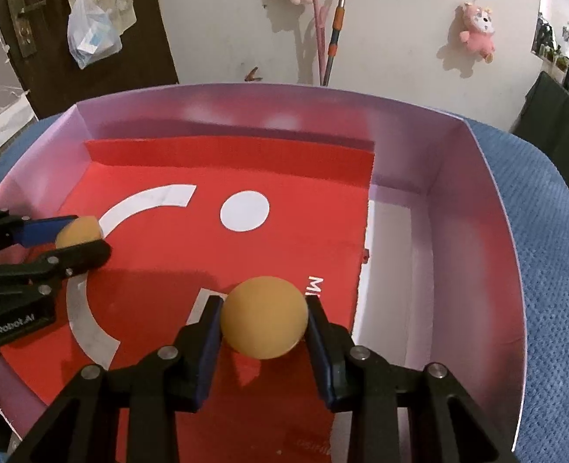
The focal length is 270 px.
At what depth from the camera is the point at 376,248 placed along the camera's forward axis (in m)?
0.153

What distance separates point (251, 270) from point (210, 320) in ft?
0.183

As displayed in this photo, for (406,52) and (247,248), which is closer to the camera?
(247,248)

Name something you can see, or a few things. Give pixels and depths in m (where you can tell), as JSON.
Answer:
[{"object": "leaning broom handle", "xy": [337, 15], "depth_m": 0.723}, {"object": "dark door", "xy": [22, 20]}, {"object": "blue textured cloth", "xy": [566, 281]}]

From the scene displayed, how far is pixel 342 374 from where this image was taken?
0.226 ft

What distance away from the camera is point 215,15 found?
0.893m

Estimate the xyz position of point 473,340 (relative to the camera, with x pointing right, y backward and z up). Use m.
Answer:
(0.078, -0.082, -0.043)

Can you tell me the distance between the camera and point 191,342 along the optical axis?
0.256 feet

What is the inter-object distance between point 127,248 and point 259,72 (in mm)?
1255

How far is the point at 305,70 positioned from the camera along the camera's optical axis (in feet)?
3.546

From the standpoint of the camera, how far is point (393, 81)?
0.994m

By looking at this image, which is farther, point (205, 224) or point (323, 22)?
point (323, 22)

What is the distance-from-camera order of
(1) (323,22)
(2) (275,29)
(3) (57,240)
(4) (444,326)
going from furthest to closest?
(2) (275,29) → (1) (323,22) → (3) (57,240) → (4) (444,326)

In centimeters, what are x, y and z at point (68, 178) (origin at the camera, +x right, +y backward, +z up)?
(-20.2, -18.7, 5.1)

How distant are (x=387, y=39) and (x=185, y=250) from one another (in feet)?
3.844

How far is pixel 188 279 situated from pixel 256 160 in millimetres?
91

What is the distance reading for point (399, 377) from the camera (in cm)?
6.8

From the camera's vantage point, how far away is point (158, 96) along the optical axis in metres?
0.161
